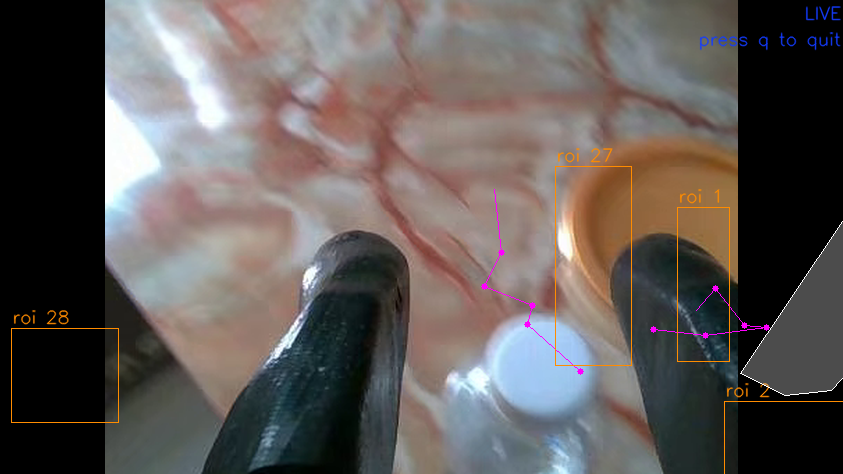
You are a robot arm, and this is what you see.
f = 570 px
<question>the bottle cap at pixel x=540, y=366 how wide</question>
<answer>Around 1.1 inches, I'd say.</answer>
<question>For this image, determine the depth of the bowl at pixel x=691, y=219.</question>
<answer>11.1 inches.</answer>
